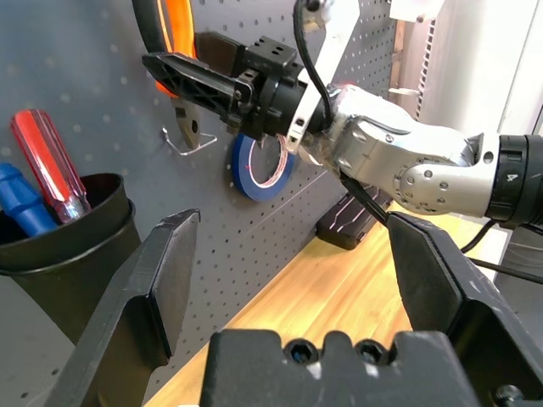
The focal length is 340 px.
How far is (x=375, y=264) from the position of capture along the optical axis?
56.9 centimetres

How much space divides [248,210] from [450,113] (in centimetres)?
65.1

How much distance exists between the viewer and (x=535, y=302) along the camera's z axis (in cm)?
117.3

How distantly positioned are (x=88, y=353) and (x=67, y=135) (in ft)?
0.77

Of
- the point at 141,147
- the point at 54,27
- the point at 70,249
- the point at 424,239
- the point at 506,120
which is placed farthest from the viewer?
the point at 506,120

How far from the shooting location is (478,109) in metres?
0.81

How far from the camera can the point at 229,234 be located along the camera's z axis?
0.44 meters

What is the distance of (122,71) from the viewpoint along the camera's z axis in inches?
10.70

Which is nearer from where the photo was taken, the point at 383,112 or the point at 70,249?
the point at 70,249

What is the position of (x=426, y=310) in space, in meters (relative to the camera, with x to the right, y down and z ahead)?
(0.045, 0.030, 0.094)

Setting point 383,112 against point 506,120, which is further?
point 506,120

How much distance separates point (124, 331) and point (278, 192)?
0.41 m

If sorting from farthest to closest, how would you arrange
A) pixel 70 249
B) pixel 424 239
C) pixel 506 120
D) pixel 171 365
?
pixel 506 120
pixel 171 365
pixel 70 249
pixel 424 239

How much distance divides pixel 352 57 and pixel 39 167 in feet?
1.67

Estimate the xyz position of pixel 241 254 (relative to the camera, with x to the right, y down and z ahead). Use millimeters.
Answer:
(-38, 72, 473)

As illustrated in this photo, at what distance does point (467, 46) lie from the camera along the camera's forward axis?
739mm

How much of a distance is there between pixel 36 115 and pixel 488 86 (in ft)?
2.94

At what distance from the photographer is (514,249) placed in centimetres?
140.3

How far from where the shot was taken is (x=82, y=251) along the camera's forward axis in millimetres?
178

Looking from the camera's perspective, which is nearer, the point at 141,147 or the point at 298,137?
the point at 298,137

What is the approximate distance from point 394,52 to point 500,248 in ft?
1.47

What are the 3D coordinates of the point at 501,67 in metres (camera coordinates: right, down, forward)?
(0.529, -0.308, 0.746)

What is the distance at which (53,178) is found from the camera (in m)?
0.22
